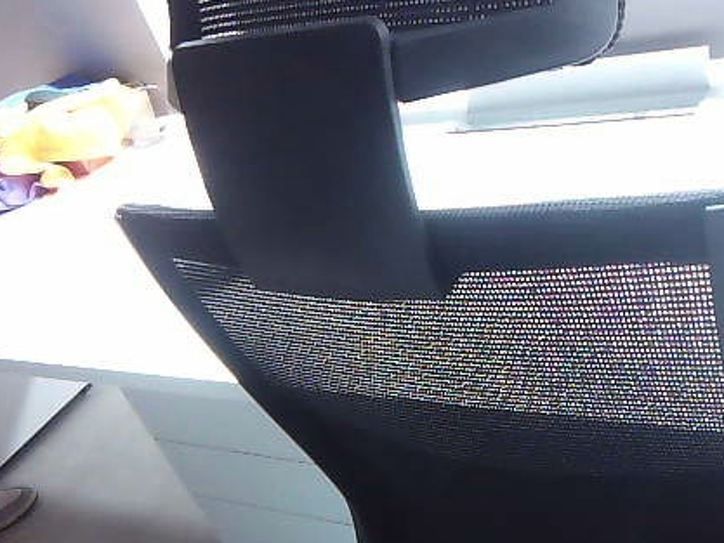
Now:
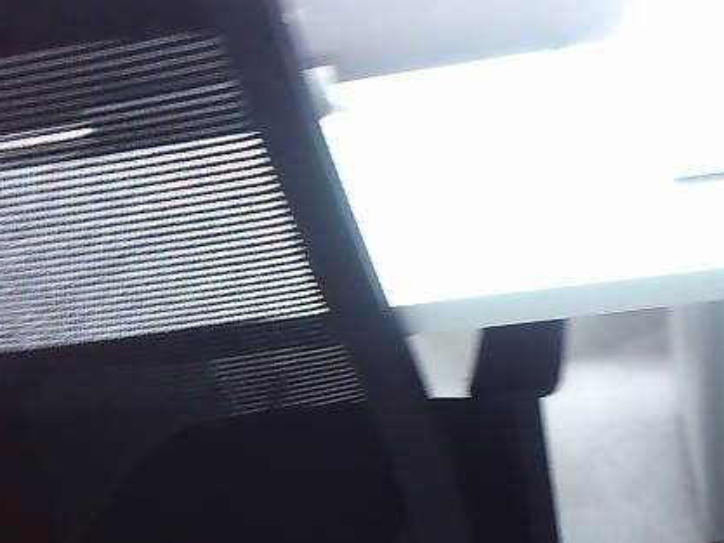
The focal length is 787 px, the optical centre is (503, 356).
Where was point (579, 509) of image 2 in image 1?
out of view
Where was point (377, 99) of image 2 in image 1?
out of view
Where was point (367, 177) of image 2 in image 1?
out of view
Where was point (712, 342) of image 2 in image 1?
out of view
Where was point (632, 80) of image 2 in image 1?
out of view
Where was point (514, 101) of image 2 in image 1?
out of view
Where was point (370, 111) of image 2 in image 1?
out of view
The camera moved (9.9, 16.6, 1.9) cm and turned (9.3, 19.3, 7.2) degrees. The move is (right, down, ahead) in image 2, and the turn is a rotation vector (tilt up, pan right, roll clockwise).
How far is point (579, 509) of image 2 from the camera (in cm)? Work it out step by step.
In image 1: out of view, so can't triangulate
Depth by eye ≈ 150.5 cm
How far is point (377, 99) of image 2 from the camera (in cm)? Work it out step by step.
In image 1: out of view, so can't triangulate
Depth by eye ≈ 112.5 cm
